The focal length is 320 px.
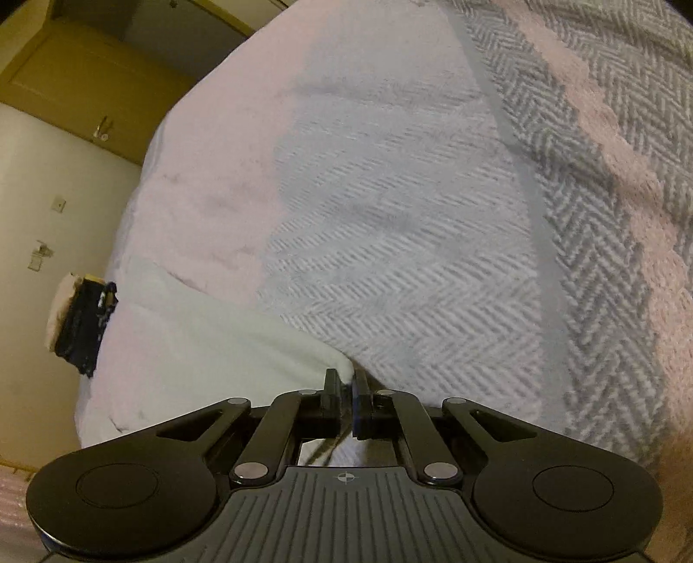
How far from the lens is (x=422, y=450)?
0.064 metres

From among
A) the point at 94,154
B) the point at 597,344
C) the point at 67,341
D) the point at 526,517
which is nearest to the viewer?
the point at 526,517

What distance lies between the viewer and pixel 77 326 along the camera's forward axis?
28.43 inches

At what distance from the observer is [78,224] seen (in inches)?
57.11

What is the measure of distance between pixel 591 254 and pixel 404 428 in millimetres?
87

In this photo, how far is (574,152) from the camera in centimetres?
9.6

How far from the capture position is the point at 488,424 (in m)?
0.073

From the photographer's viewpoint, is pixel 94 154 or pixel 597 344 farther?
pixel 94 154

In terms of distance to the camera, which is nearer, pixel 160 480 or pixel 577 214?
pixel 160 480

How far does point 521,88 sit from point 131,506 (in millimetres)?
207

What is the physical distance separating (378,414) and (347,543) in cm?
5.2

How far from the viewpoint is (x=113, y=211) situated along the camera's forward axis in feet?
5.412

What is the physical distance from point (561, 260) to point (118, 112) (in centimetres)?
234.7

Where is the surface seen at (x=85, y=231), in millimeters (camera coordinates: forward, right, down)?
(1498, -1594, -383)

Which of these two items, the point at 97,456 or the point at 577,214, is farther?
the point at 577,214

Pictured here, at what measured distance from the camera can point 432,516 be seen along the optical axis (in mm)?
44

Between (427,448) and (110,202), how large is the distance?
225.7cm

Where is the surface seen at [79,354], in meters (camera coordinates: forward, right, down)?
(0.732, -0.806, 0.187)

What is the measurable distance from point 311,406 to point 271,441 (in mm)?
28

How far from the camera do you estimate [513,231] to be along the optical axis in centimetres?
11.2

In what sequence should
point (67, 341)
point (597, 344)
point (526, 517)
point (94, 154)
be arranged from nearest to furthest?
1. point (526, 517)
2. point (597, 344)
3. point (67, 341)
4. point (94, 154)

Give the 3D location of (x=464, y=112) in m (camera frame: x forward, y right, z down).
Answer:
(0.141, 0.064, -0.095)

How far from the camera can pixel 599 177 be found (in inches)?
3.51
